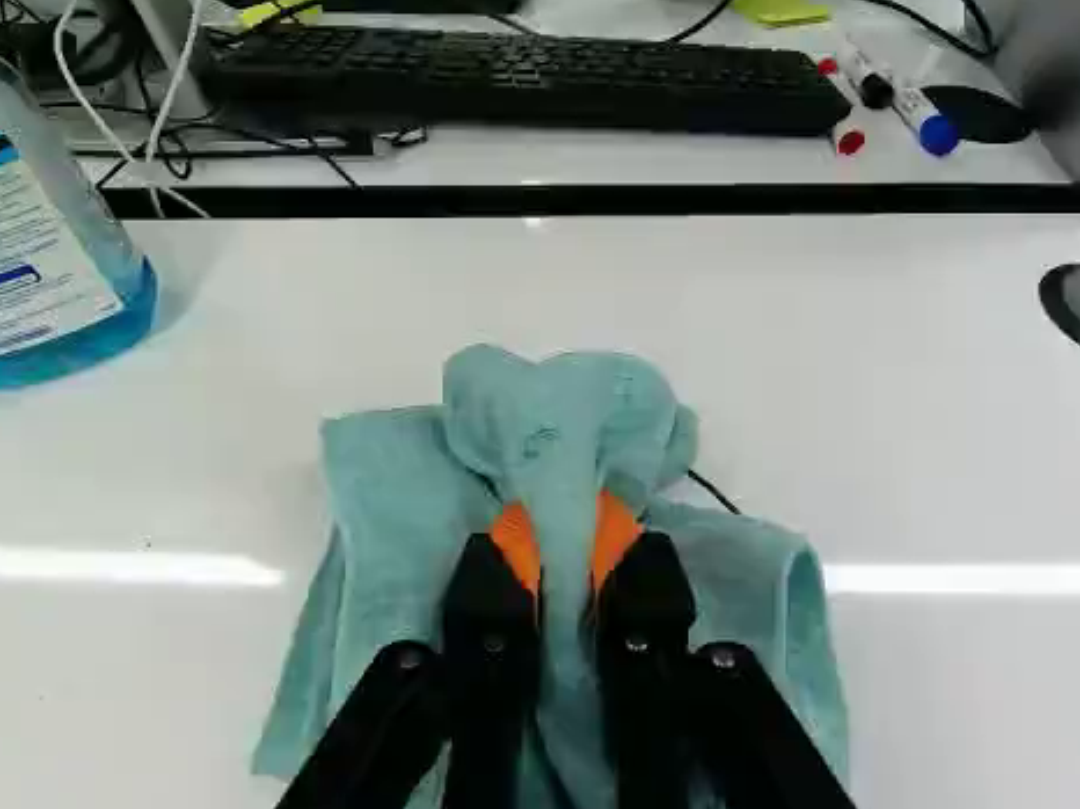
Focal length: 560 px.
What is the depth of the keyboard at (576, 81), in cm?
38.0
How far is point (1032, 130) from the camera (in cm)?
39.6
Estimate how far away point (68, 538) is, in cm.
21.1
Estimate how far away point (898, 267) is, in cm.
31.3
